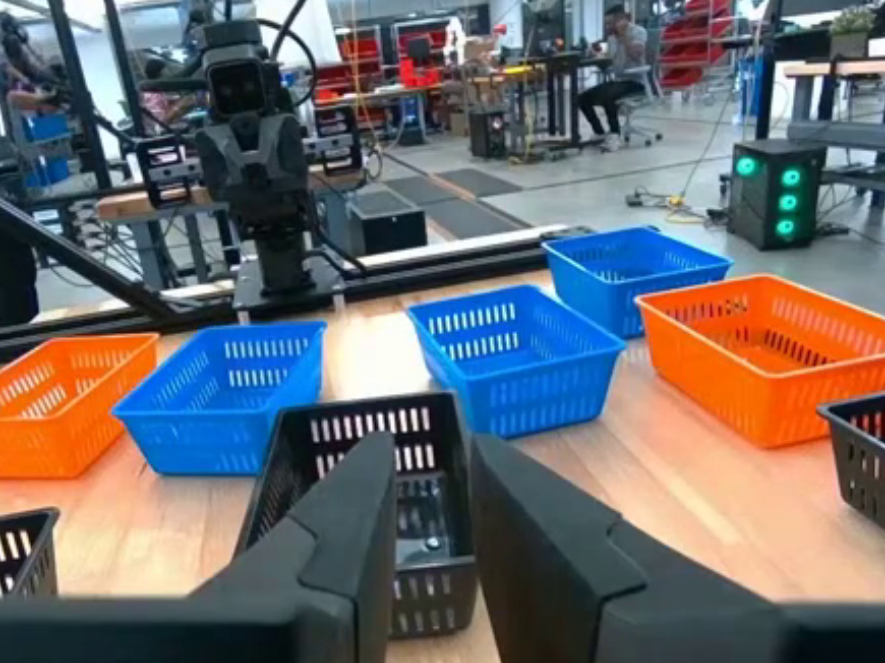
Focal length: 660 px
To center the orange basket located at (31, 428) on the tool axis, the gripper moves 246 mm to the left and 146 mm down.
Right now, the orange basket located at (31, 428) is 418 mm from the gripper tips.
